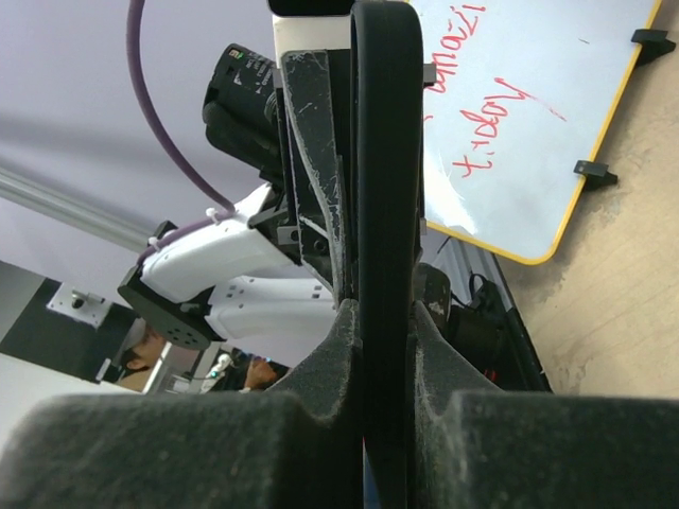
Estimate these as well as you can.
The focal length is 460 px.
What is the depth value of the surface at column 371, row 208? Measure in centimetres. 8.3
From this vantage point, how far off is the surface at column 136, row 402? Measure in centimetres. 3.6
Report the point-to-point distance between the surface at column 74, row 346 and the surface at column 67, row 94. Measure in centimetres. 69.0
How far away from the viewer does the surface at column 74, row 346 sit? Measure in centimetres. 115.7
